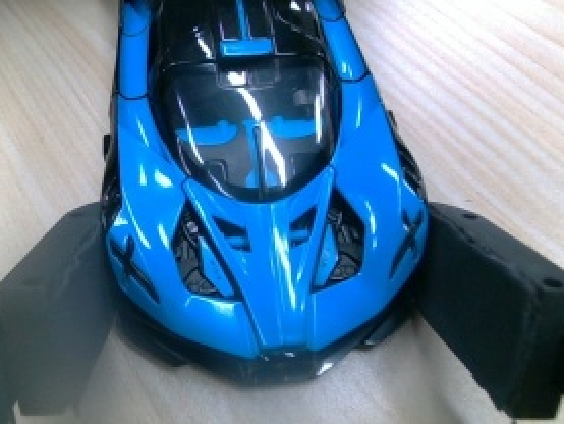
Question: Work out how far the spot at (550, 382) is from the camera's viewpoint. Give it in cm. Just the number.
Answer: 6.8

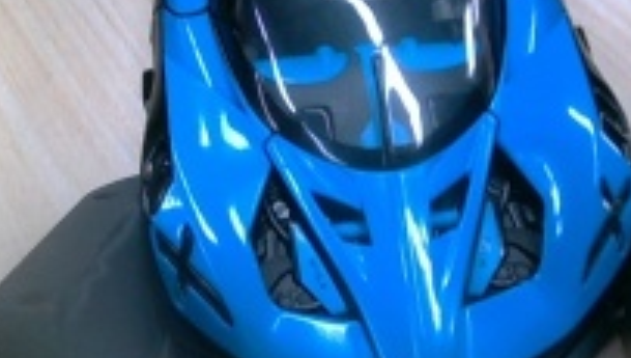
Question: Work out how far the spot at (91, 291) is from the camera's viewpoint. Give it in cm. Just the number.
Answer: 6.6

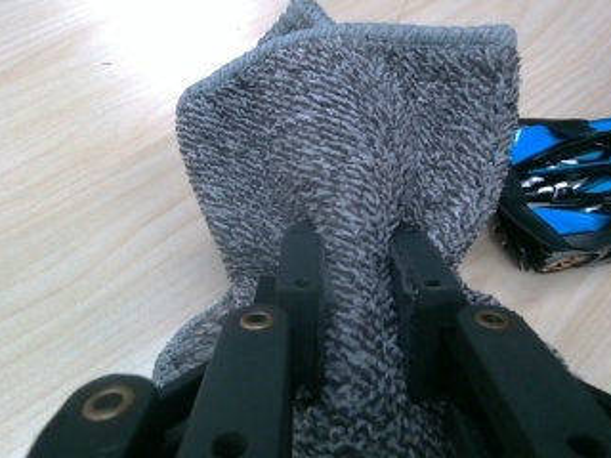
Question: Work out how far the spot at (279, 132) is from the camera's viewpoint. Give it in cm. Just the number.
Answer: 8.8

